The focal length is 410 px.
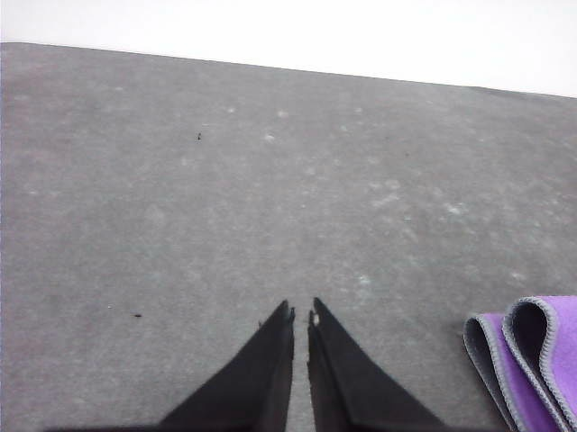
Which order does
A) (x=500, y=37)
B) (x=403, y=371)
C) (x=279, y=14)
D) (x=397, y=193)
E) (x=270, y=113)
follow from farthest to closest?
(x=500, y=37) → (x=279, y=14) → (x=270, y=113) → (x=397, y=193) → (x=403, y=371)

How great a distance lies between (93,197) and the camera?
0.34m

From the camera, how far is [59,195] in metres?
0.34

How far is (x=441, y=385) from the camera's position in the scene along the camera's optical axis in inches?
9.36

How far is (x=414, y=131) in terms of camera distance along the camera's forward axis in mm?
546

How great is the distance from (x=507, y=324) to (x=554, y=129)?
502 mm

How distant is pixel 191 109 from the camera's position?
1.674 ft

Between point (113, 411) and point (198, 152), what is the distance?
0.27 metres

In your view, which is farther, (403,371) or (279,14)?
(279,14)

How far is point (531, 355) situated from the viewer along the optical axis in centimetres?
23.1

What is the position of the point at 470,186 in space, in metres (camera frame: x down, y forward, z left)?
(-0.031, 0.440, -0.182)

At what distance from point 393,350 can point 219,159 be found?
0.26 m

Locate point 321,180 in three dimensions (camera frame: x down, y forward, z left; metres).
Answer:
(-0.035, 0.411, -0.021)

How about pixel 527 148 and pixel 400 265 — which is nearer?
pixel 400 265

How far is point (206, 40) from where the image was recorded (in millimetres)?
660

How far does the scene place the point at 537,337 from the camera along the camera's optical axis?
0.23 meters

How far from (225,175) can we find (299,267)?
140mm
